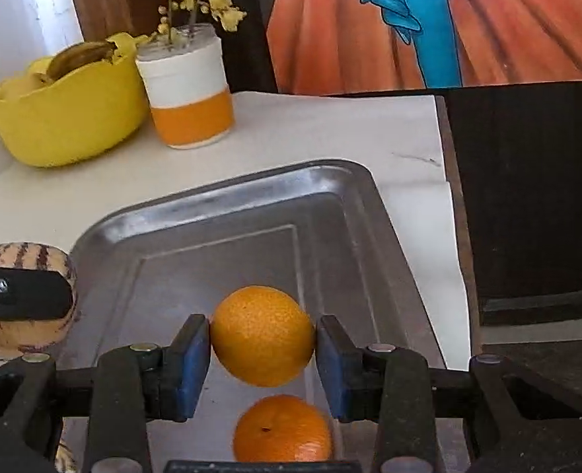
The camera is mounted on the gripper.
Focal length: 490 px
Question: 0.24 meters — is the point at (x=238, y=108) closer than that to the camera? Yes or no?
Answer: No.

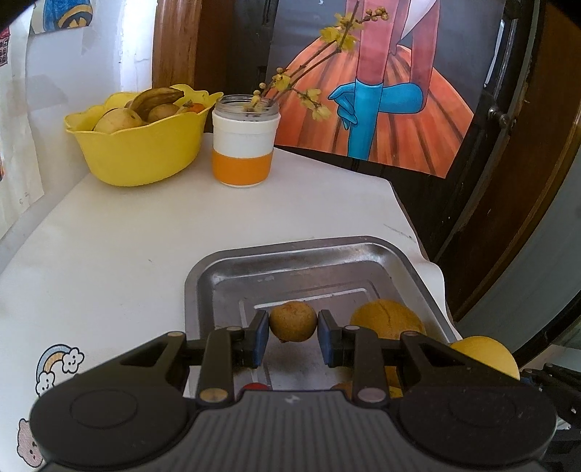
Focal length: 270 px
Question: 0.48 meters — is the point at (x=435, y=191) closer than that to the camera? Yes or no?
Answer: No.

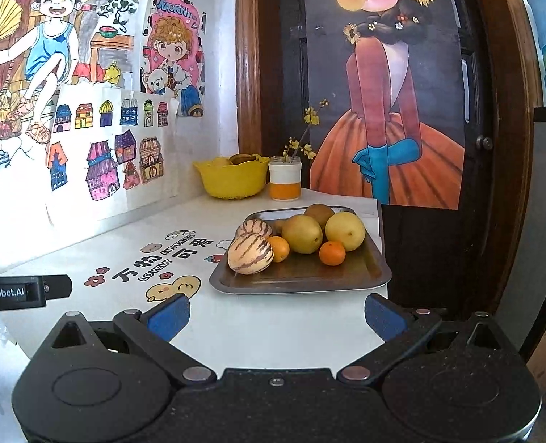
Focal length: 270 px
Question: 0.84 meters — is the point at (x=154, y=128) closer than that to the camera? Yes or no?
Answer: Yes.

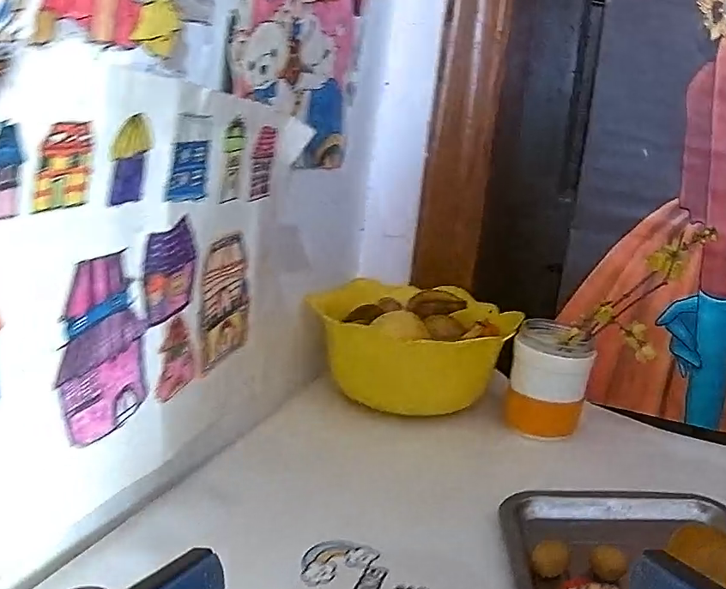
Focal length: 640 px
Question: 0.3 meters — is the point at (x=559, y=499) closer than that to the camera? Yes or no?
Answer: No.

